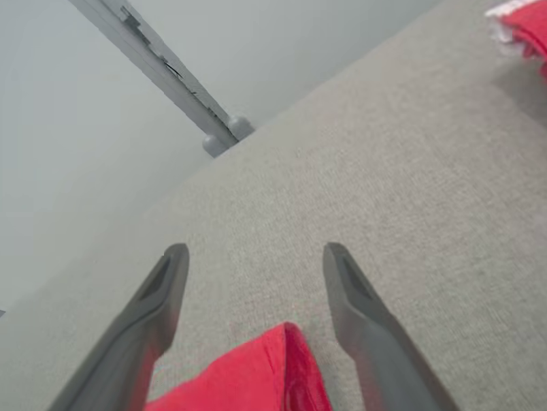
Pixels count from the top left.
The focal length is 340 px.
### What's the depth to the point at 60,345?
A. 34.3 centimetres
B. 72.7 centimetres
A.

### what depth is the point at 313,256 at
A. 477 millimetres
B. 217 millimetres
B.

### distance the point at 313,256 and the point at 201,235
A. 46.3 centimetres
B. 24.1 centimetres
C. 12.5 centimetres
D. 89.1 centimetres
C.

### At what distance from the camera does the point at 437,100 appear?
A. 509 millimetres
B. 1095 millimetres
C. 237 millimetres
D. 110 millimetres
C.

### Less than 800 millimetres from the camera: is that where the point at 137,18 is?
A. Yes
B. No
A.

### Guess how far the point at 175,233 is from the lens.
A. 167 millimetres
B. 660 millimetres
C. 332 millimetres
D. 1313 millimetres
C.

